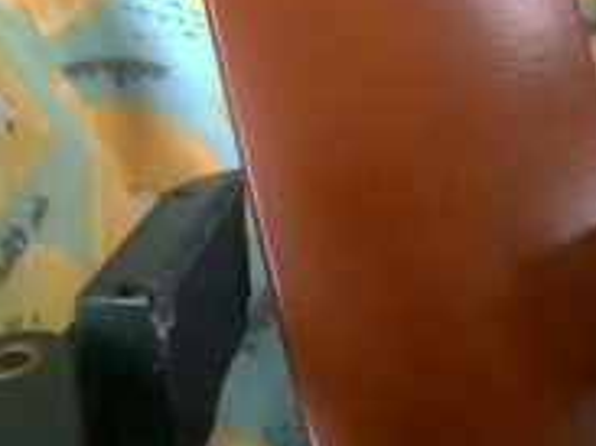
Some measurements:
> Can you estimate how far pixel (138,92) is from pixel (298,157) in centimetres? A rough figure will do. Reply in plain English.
A string stretched from pixel (298,157) to pixel (138,92) would measure 7 cm.
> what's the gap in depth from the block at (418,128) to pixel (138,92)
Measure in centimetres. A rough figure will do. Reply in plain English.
Pixel (138,92) sits deeper in the scene than the block at (418,128), by 6 cm.
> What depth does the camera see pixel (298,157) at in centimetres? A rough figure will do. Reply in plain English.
Along the camera's viewing axis, pixel (298,157) is 8 cm out.
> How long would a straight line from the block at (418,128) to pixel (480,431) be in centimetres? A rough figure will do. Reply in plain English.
Measured point to point, the block at (418,128) and pixel (480,431) are 4 cm apart.
